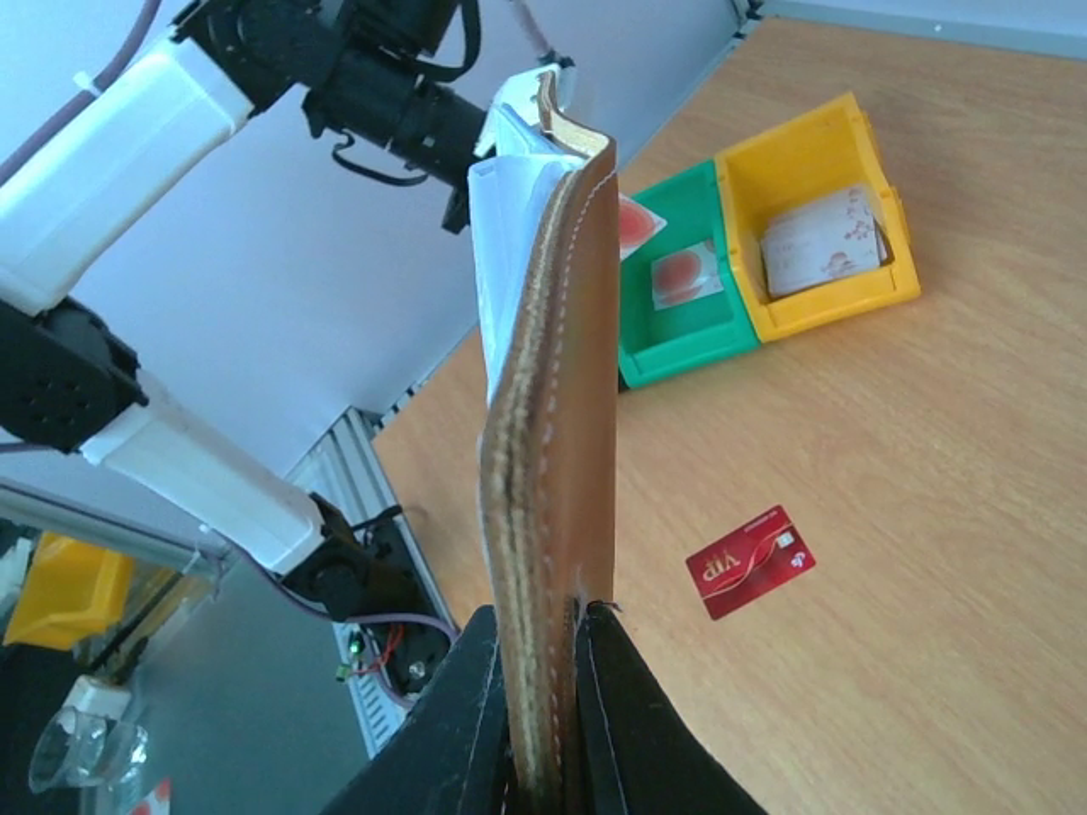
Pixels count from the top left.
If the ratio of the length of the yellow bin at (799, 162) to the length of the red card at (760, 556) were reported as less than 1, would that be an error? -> yes
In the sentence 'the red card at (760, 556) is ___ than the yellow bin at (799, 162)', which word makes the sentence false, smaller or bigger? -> bigger
